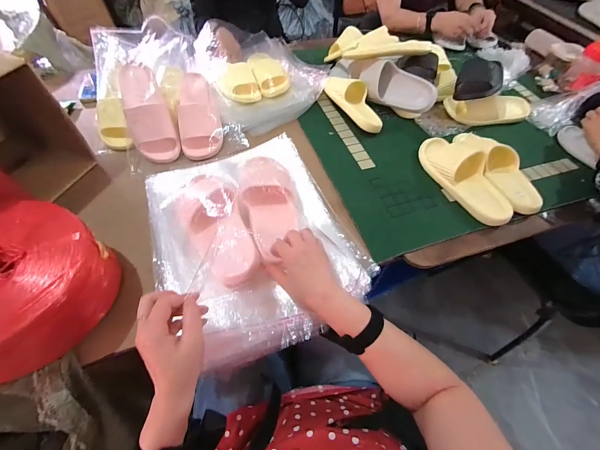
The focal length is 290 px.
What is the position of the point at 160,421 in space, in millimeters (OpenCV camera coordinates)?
(-158, 223, 323)

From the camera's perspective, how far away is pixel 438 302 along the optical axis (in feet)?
4.337

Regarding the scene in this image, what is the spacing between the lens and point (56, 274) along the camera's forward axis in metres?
0.417

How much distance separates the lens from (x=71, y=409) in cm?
43.3

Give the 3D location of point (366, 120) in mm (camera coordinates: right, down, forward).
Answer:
(180, -282, 770)

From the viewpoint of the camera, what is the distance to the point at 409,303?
1.334 metres

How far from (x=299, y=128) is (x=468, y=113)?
0.496 metres

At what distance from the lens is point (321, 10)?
236.8 cm

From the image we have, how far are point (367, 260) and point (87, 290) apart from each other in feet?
1.502

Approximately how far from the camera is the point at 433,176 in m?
0.693

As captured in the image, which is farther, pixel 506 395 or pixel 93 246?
pixel 506 395

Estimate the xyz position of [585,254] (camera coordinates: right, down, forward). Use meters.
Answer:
(0.832, 0.087, 0.833)

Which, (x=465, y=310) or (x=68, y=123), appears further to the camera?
(x=465, y=310)

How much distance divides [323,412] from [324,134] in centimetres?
64.2

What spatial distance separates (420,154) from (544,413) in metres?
1.143

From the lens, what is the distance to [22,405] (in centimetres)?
45.7

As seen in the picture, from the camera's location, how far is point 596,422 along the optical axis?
1.075 meters

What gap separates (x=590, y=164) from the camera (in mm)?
777

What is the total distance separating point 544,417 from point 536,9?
5.351ft

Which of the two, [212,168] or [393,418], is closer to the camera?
[393,418]

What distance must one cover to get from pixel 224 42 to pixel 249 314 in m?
0.974

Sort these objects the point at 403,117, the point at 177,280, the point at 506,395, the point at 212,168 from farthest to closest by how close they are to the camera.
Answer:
the point at 506,395, the point at 403,117, the point at 212,168, the point at 177,280

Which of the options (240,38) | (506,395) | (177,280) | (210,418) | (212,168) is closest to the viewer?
(210,418)
